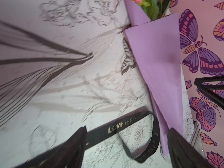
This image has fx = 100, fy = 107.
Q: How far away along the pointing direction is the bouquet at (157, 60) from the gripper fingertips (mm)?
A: 245 millimeters
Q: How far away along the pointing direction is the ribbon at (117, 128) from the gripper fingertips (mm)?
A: 87 millimeters
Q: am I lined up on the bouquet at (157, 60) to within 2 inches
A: No
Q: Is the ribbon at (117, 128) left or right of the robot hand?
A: Left
